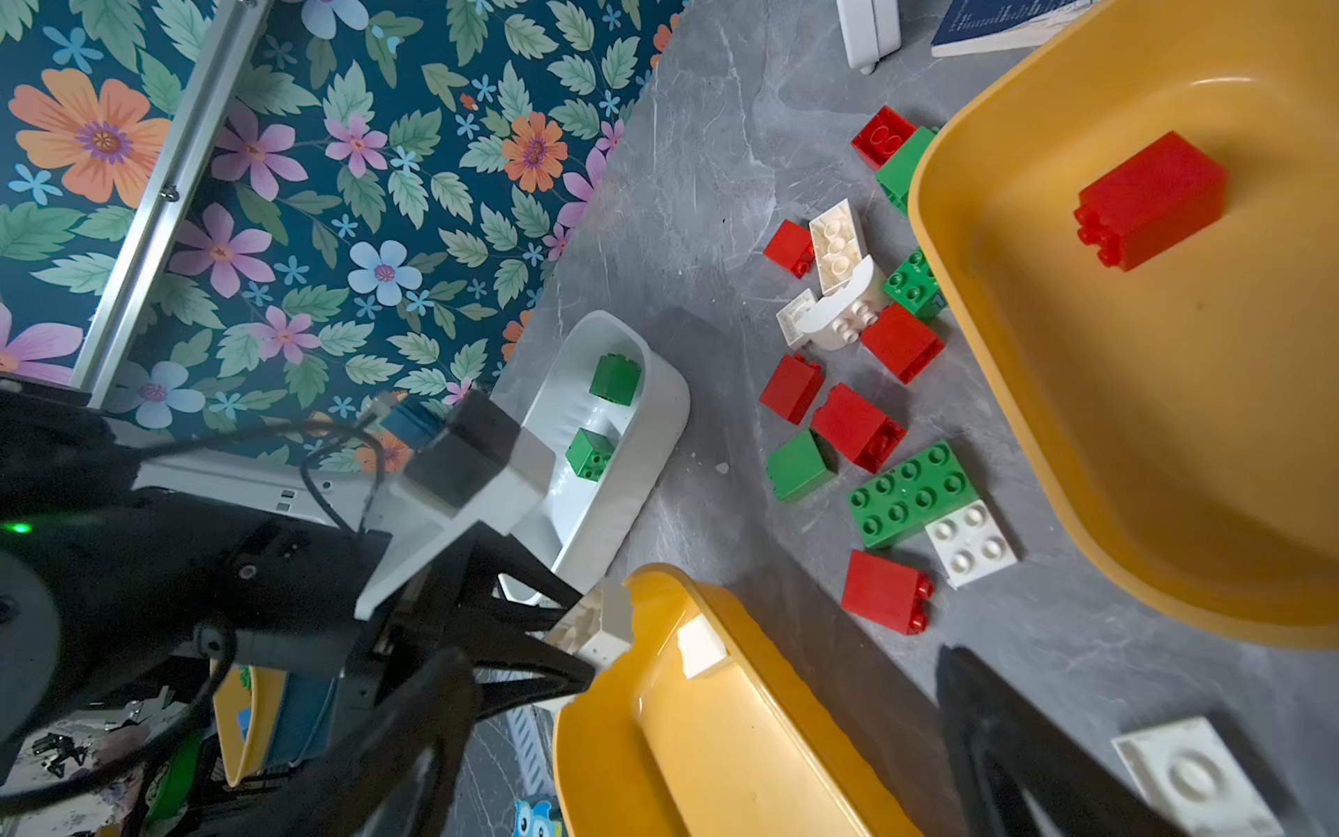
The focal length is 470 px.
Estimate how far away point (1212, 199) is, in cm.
20.4
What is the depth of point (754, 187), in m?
0.455
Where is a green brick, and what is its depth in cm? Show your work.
Pixel: (923, 489)
Opposite edges: (857, 527), (961, 468)
Size in the image = sqrt((961 - 857)**2 + (527 - 468)**2) = 120 px
Actual size ~ 6.1 cm
Distance = focal length * actual size / size in the image = 470 * 6.1 / 120 = 23.9 cm
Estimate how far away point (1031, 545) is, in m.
0.229
